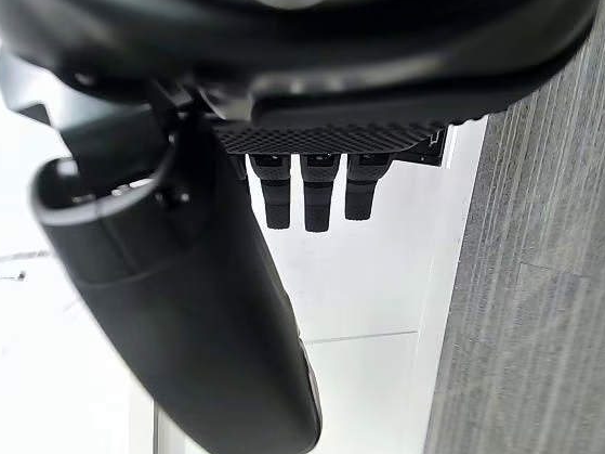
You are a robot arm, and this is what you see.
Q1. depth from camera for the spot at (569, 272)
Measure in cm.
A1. That's 61.5cm.

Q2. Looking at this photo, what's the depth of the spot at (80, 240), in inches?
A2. About 1.7in from the camera.

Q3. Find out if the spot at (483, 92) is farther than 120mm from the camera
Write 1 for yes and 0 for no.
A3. 0

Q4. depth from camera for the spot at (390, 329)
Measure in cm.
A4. I'd say 77.6cm.

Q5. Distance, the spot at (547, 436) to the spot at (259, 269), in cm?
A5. They're about 85.4cm apart.

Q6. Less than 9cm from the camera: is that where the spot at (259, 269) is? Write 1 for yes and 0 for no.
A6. 1

